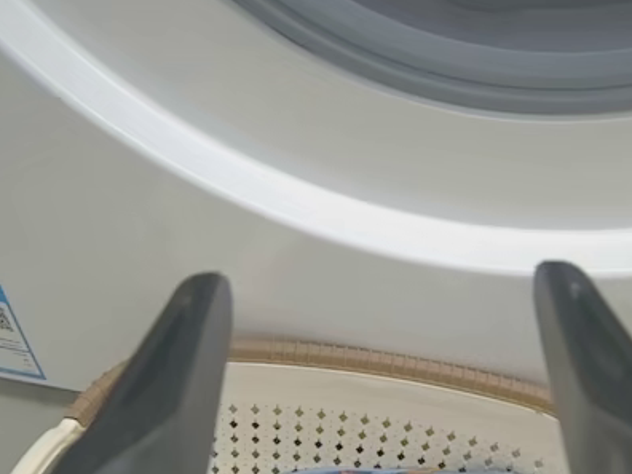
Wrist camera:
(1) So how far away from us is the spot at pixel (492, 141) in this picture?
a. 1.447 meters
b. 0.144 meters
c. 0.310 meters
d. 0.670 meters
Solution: c. 0.310 meters
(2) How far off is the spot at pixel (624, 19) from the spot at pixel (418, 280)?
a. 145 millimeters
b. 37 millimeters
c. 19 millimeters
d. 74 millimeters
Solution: a. 145 millimeters
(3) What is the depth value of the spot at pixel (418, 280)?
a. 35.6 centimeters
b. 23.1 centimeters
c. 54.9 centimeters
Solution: a. 35.6 centimeters
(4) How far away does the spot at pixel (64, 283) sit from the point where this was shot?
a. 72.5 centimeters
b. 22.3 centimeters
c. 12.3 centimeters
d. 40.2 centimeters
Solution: d. 40.2 centimeters
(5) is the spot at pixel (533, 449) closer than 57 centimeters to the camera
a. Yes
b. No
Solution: a. Yes
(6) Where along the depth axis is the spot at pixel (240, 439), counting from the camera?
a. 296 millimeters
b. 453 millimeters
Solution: b. 453 millimeters
